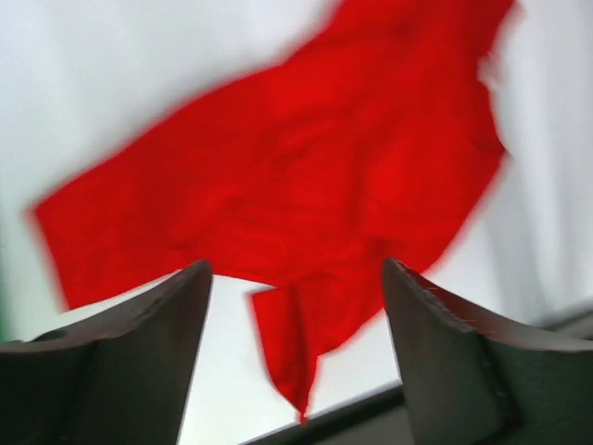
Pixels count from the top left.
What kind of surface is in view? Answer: It is a plain white surface with a dark area beyond its edge.
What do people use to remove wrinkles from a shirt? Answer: An iron or a steamer
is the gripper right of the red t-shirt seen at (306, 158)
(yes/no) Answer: No
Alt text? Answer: A crumpled red cloth lies on a white surface below two dark gripper fingers.
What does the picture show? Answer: A gripper's view of a rumpled piece of bright red fabric, with the dark fingers at the bottom edge of the frame.
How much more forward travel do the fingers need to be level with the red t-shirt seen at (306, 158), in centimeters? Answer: 20.7 cm
